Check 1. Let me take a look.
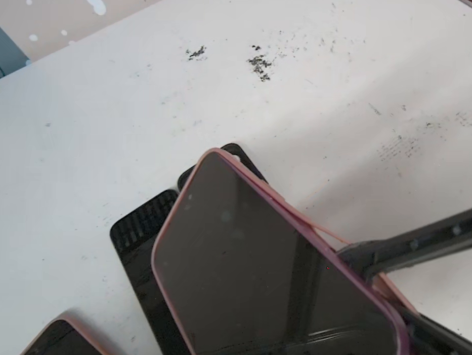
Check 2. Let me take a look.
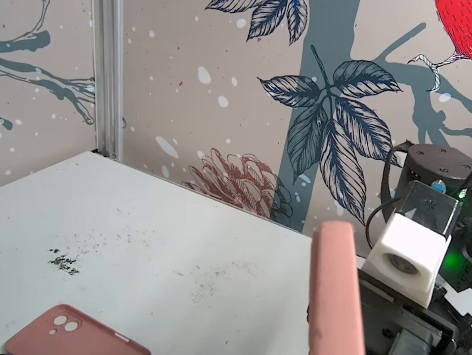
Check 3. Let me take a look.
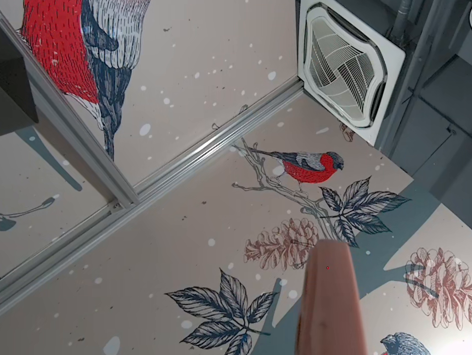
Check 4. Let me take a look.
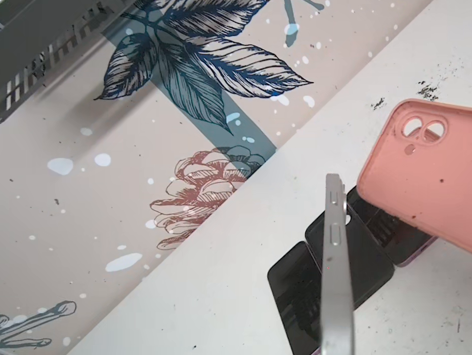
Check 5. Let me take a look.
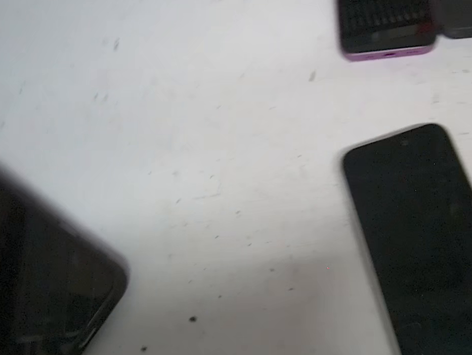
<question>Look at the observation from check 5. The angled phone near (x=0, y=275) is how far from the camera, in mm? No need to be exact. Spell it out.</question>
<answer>two hundred forty-four millimetres</answer>
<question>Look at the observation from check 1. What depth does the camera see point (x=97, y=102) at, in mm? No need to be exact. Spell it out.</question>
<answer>four hundred eighty-nine millimetres</answer>
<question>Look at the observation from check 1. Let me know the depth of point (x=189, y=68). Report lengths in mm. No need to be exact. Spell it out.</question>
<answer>four hundred eighty-two millimetres</answer>
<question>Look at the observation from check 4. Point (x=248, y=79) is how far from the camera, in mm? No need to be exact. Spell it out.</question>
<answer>six hundred seventy-nine millimetres</answer>
